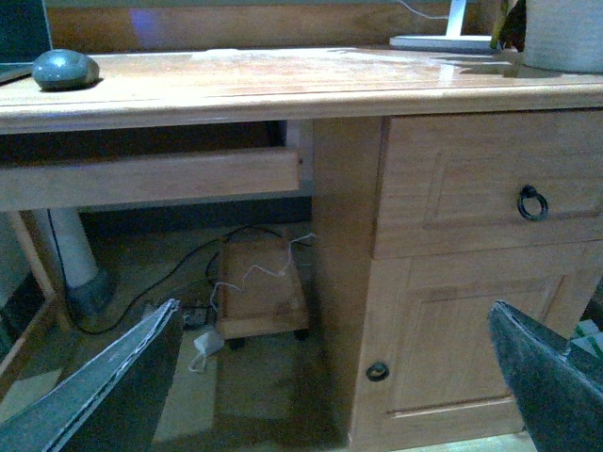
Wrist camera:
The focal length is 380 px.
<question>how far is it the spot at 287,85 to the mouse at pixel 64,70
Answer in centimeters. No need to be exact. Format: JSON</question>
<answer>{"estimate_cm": 25}</answer>
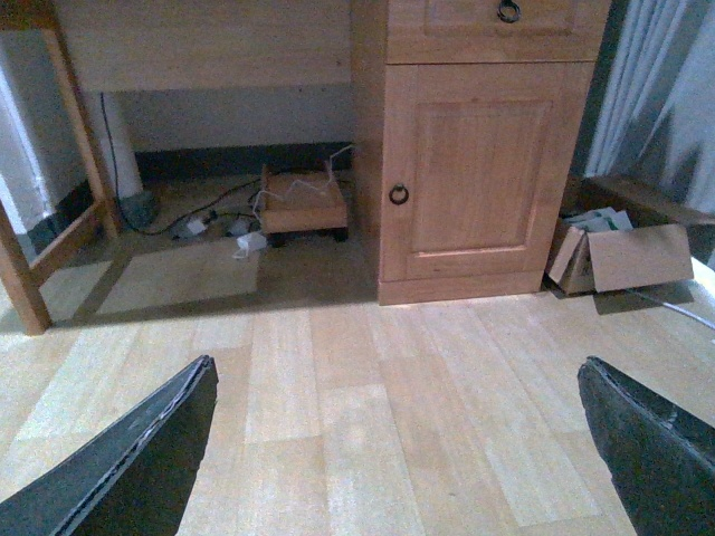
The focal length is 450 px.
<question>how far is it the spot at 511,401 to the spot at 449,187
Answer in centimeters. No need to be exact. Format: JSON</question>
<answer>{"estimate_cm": 43}</answer>
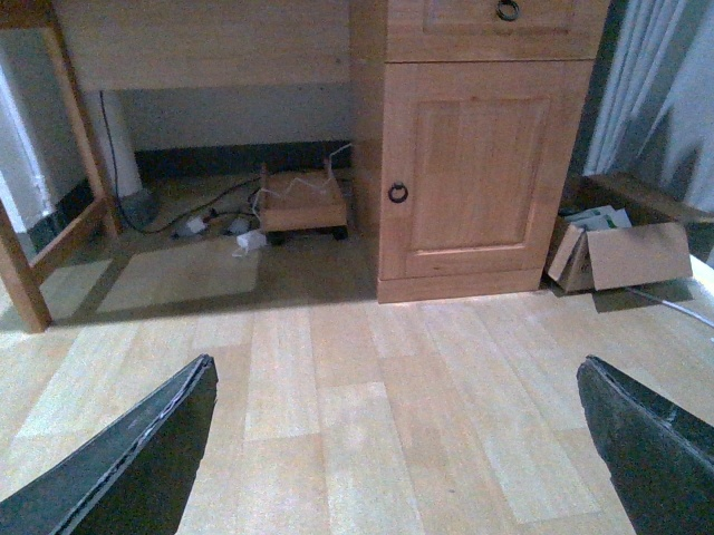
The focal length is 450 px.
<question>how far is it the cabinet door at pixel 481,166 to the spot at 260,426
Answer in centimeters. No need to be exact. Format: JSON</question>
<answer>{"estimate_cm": 65}</answer>
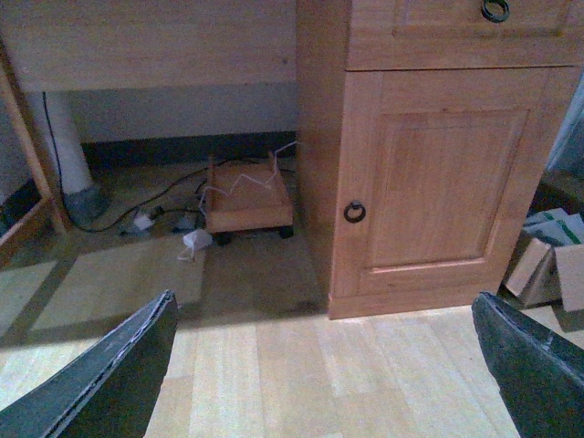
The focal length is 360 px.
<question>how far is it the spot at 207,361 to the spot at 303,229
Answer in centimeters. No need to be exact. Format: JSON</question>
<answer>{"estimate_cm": 48}</answer>
